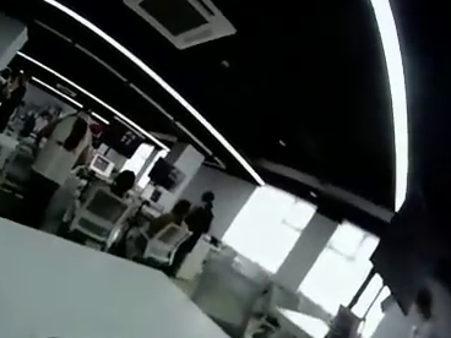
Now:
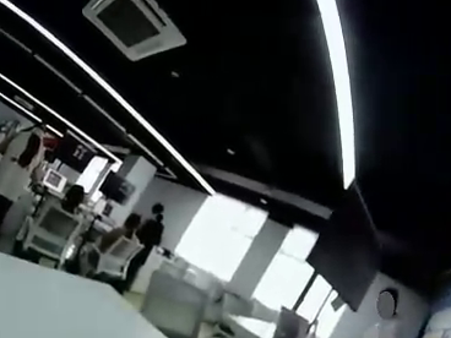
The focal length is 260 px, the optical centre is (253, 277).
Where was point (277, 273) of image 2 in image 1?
[324, 268]
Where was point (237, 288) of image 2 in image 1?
[283, 280]
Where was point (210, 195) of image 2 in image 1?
[259, 186]
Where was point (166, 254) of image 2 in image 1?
[213, 242]
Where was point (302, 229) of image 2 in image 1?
[351, 225]
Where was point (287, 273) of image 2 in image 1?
[334, 269]
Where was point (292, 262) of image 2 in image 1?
[339, 258]
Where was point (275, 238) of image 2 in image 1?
[323, 232]
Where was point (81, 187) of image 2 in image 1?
[131, 172]
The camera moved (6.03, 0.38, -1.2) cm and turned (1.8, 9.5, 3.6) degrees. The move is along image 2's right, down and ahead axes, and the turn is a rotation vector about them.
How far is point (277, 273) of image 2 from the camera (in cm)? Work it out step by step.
Match in image 1: (324, 268)
Lens distortion: small
With the camera's turn undone = (324, 268) rotated by (-1.8, -9.5, -3.6) degrees = (279, 273)
Disparity in x = 279 − 277 = 2 px, too small to triangulate
Depth ≈ 505.7 cm
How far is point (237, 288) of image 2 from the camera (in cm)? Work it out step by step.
Match in image 1: (283, 280)
Lens distortion: small
With the camera's turn undone = (283, 280) rotated by (-1.8, -9.5, -3.6) degrees = (240, 288)
Disparity in x = 240 − 237 = 3 px, too small to triangulate
Depth ≈ 518.3 cm
